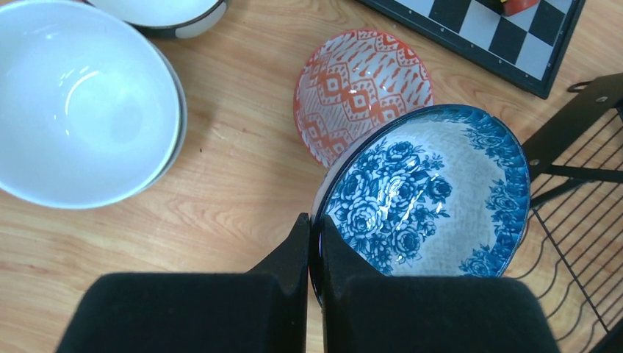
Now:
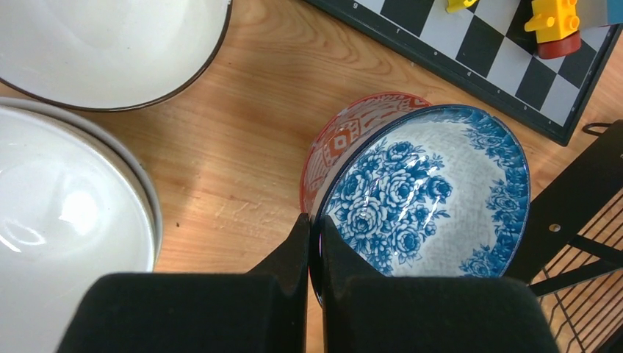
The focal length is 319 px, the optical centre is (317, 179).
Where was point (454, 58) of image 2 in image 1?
[427, 16]
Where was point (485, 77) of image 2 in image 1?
[457, 33]
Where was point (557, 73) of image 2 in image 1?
[527, 32]
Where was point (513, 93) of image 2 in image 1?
[486, 48]
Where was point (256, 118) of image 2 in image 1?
[264, 65]
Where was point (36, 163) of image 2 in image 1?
[103, 78]
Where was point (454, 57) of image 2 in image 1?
[427, 15]
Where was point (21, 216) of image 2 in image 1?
[89, 118]
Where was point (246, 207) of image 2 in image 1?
[256, 140]
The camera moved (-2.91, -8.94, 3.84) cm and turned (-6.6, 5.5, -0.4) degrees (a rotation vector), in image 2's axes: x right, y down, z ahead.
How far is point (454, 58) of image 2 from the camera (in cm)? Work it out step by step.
Same point in image 1: (427, 16)
Lens distortion: small
Without the rotation = (427, 16) rotated by (6.6, -5.5, 0.4) degrees = (401, -27)
Parallax in y = -27 - 58 = -85 px
Pixels from centre = -27 - 179 = -206 px
Depth = (focal length * move down - pixels from centre * move ahead) / parallax = (319 * (-8.94) - (-206) * 3.84) / (-85) = (-2851.86 - (-791.04)) / (-85) = -2060.82 / (-85) = 24.2 cm
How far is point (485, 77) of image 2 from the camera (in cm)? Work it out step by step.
Same point in image 1: (457, 33)
Lens distortion: small
Without the rotation = (457, 33) rotated by (6.6, -5.5, 0.4) degrees = (430, -7)
Parallax in y = -7 - 77 = -84 px
Pixels from centre = -7 - 179 = -186 px
Depth = (focal length * move down - pixels from centre * move ahead) / parallax = (319 * (-8.94) - (-186) * 3.84) / (-84) = (-2851.86 - (-714.24)) / (-84) = -2137.62 / (-84) = 25.4 cm
